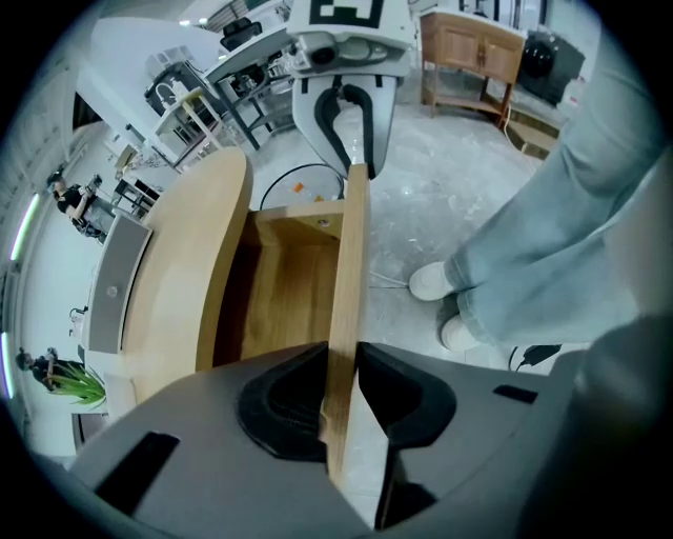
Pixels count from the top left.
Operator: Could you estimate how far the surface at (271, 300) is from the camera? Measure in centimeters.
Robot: 16.6cm.
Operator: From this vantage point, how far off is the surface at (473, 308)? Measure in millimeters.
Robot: 329mm.
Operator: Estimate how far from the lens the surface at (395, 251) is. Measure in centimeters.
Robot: 54.0cm.
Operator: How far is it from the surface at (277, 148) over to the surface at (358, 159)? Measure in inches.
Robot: 29.4in.
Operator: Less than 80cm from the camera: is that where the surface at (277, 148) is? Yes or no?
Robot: No.
